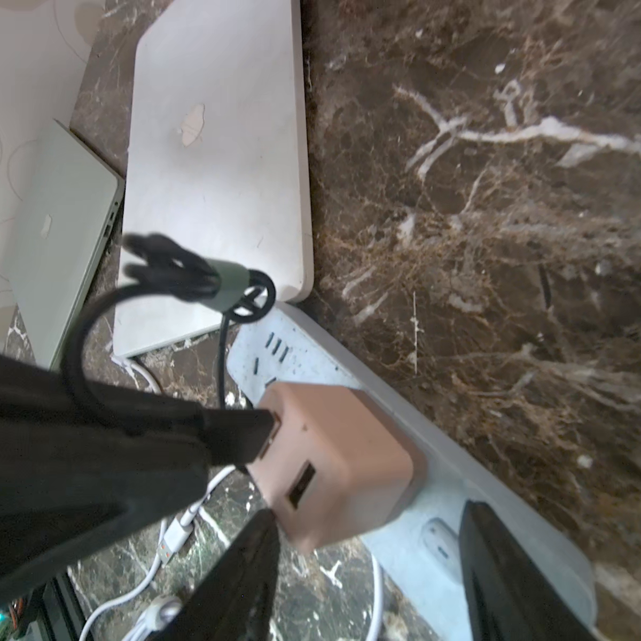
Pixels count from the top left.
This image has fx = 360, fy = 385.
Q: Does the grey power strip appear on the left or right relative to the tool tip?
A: With the gripper as reference, the grey power strip sits to the left.
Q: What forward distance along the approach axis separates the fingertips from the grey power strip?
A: The gripper's remaining advance to be level with the grey power strip is 8.1 centimeters.
